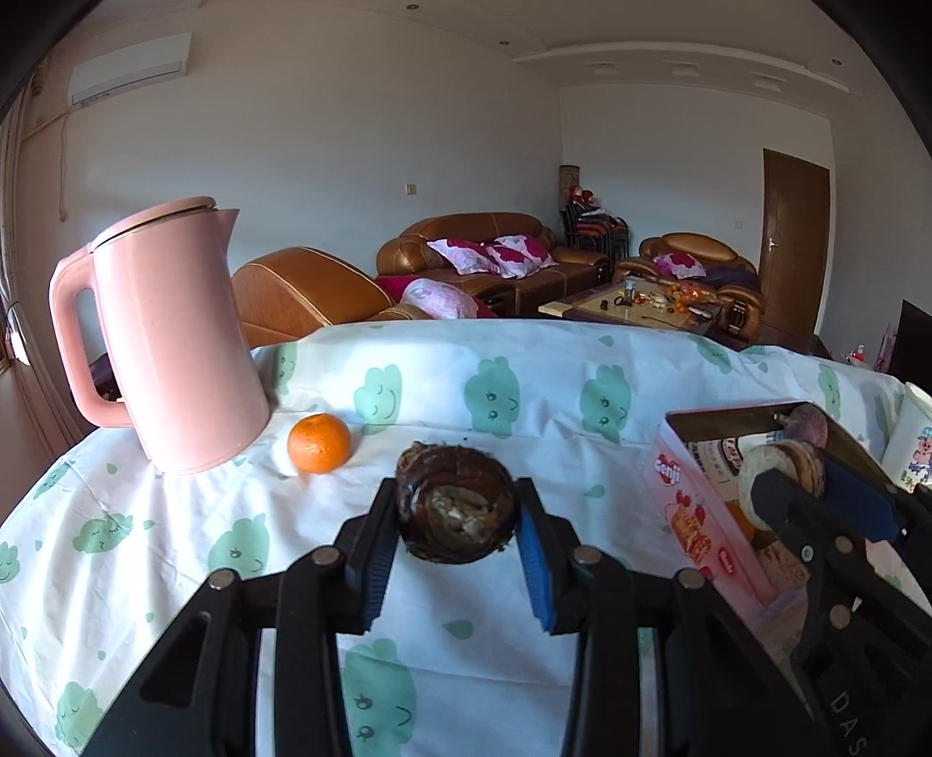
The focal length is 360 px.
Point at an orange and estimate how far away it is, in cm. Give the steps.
Position in the image: (319, 443)
Edge pixels: (306, 417), (332, 470)
Size in pixels = sqrt((332 - 306)**2 + (470 - 417)**2) = 59 px
True size ~ 4.1 cm
Distance = focal length * true size / size in pixels = 360 * 4.1 / 59 = 25.0 cm
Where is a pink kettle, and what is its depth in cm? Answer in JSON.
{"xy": [175, 338], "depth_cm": 20.2}
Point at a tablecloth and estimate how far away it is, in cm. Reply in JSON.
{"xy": [495, 373], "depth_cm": 27.9}
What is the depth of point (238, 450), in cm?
26.3
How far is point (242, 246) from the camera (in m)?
1.743
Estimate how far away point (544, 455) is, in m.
0.249
